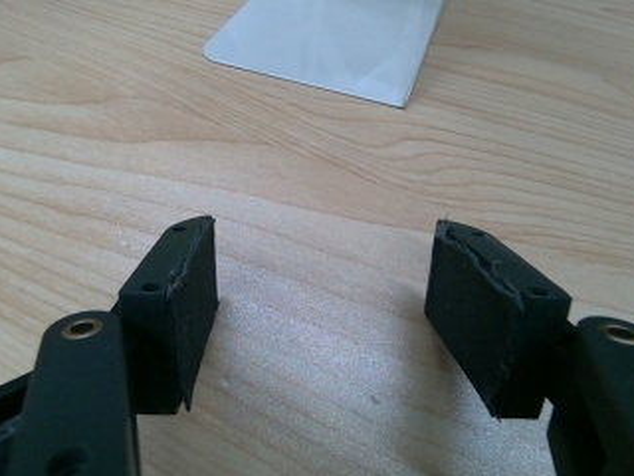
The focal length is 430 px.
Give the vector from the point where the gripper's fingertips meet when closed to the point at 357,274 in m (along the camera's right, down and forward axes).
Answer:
(0.009, 0.003, 0.001)

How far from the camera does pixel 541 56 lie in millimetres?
183

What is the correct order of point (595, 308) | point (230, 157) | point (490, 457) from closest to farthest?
point (490, 457), point (595, 308), point (230, 157)

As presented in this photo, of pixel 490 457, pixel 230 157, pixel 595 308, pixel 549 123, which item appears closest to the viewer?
pixel 490 457

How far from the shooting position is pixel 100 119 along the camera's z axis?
14.3cm

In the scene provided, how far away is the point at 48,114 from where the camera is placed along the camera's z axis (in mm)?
143

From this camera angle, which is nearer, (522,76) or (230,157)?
(230,157)

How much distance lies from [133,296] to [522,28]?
0.668ft

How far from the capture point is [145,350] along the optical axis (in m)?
0.066

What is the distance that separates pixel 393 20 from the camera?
190 mm

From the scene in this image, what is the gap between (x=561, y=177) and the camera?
0.462ft

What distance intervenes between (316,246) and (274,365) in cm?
3.5

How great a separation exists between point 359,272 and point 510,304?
0.049m

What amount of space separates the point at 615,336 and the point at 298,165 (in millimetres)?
93

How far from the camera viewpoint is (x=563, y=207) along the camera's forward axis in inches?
5.24

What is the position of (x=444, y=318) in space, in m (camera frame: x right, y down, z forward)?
(0.027, 0.017, 0.093)

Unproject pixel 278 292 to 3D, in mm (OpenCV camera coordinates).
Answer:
(-10, 14, 109)

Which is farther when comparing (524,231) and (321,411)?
(524,231)

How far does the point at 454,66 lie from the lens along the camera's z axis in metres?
0.175

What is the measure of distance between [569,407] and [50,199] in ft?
0.437

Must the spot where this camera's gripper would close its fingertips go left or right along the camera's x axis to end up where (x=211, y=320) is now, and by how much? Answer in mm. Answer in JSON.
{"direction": "left", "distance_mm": 26}

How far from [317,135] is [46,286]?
92 millimetres

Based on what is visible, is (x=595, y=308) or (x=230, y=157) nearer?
(x=595, y=308)

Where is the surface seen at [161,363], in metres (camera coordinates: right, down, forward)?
(-0.025, 0.020, 0.067)

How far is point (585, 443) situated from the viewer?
63 mm

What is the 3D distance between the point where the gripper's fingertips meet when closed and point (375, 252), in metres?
0.016

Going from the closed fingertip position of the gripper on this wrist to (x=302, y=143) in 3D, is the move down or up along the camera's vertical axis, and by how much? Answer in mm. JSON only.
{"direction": "up", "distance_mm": 37}
